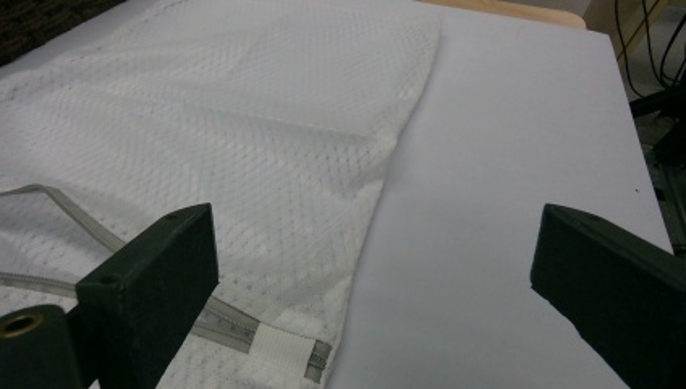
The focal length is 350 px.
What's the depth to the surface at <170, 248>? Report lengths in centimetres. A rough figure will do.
Approx. 7 centimetres
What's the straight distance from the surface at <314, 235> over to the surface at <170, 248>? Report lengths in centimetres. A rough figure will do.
Approx. 11 centimetres
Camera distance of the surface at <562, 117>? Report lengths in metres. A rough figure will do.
Approx. 0.24 metres
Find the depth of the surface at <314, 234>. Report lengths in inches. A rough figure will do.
Approx. 7 inches
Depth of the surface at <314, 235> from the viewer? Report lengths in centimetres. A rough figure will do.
Approx. 18 centimetres
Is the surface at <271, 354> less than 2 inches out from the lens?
Nope
